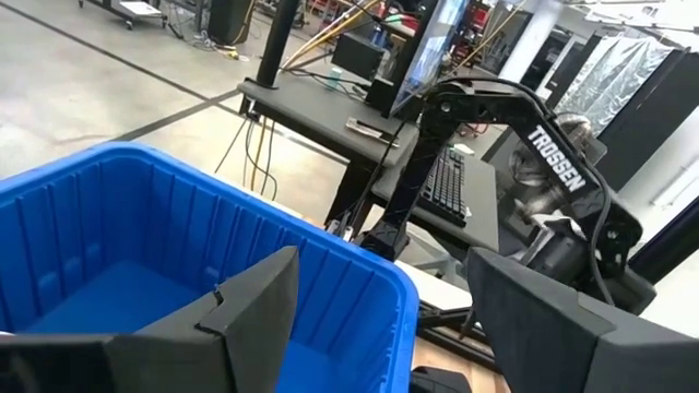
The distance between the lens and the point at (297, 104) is 91cm.
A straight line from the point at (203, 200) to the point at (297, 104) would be 51cm long.
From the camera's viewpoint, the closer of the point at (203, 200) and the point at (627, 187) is the point at (203, 200).
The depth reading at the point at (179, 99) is 268cm.
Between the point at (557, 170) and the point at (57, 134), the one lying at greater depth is the point at (57, 134).
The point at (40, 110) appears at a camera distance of 201cm.
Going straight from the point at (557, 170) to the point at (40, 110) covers 263cm.
